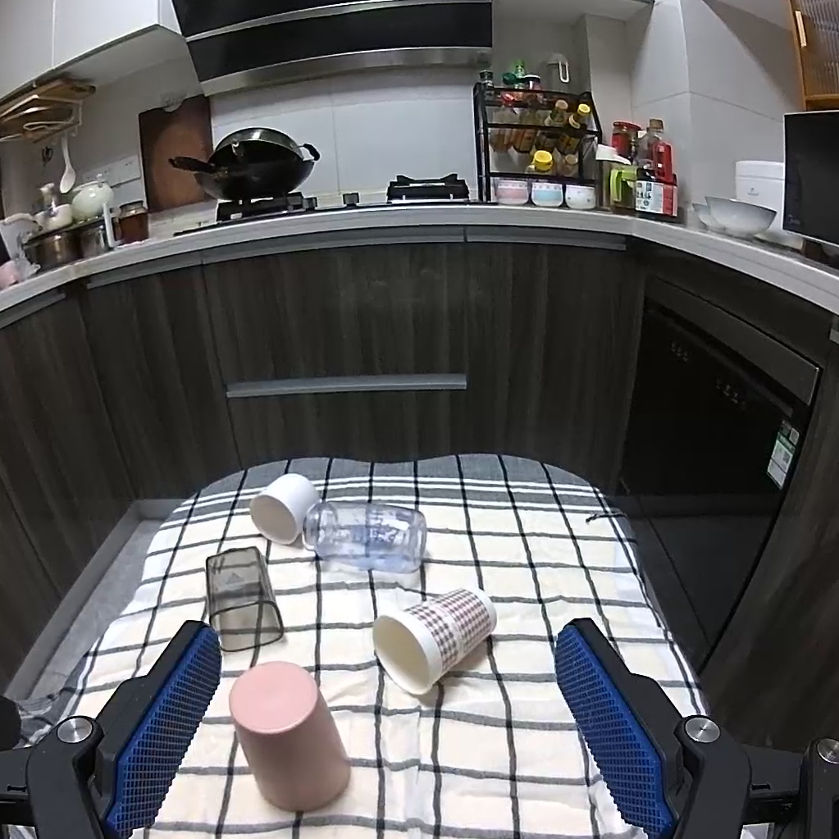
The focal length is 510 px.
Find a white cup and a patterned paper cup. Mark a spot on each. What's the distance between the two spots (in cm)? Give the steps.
White cup: at (284, 508), depth ≈ 56.2 cm
Patterned paper cup: at (432, 637), depth ≈ 38.5 cm
Offset in the image plane ≈ 17.9 cm
Depth offset = 56.2 - 38.5 = 17.7 cm
Total distance = √(offset in the image plane² + depth offset²) = √(17.9² + 17.7²) = 25.2 cm
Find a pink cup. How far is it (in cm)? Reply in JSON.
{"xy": [289, 745], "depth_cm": 27.8}
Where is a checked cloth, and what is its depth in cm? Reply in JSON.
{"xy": [512, 747], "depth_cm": 35.5}
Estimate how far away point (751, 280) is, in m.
0.544
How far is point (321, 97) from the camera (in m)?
1.231
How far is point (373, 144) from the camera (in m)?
1.322
